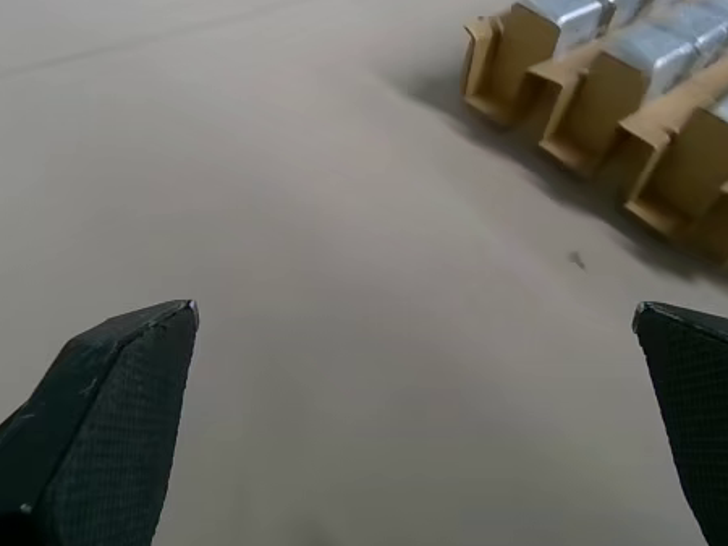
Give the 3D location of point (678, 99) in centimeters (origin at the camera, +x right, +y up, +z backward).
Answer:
(12.7, 7.0, -25.7)

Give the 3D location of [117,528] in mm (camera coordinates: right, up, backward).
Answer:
(-28, -29, -70)

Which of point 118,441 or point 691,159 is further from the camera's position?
point 691,159

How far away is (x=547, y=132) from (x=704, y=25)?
8.7 cm

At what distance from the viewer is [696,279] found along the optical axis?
22.8 cm

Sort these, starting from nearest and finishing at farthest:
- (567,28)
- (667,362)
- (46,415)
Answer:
(46,415) < (667,362) < (567,28)

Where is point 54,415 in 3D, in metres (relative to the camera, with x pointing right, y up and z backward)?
(-0.031, -0.014, -0.063)

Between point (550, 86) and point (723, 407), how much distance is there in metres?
0.218

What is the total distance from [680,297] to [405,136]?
0.116 metres

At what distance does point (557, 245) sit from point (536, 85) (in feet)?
0.280

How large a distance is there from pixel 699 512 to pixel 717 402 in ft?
0.053

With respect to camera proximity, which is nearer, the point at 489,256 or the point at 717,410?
the point at 717,410

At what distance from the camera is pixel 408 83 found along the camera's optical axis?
0.923 feet

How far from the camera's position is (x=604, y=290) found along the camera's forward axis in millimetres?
211

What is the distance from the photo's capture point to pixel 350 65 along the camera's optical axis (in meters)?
0.282

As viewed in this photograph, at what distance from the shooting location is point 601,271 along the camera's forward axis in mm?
218

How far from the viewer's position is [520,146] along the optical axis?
0.265 metres

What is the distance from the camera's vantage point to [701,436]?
0.280 ft

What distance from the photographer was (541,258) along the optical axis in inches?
8.51

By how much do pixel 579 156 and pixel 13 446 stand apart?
246 mm

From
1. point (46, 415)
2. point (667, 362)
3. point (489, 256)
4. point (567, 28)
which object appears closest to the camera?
point (46, 415)

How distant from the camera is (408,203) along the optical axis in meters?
0.222

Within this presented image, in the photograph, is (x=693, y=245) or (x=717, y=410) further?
(x=693, y=245)
